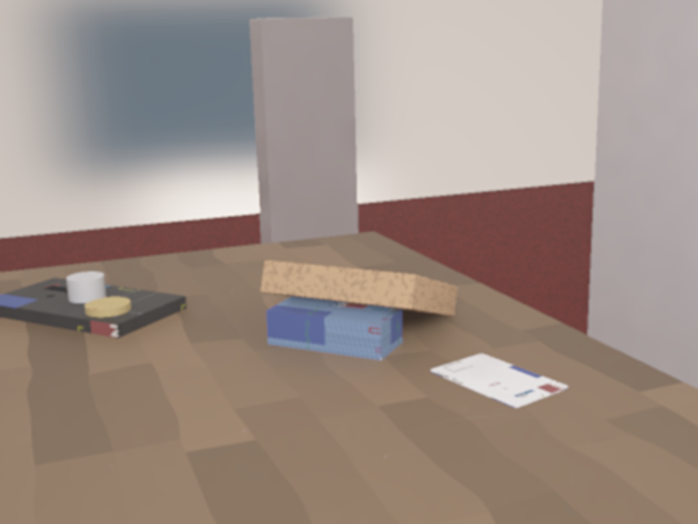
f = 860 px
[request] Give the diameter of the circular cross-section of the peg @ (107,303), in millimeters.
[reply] 39
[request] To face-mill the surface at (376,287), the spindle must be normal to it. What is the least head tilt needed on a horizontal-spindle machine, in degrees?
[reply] 20
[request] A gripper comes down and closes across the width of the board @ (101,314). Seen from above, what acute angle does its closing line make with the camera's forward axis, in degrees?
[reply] 28
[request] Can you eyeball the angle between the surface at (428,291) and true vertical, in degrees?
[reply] 0
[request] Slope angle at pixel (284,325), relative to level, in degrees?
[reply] 90
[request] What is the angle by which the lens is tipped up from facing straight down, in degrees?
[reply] 76
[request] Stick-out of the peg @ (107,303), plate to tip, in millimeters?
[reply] 6
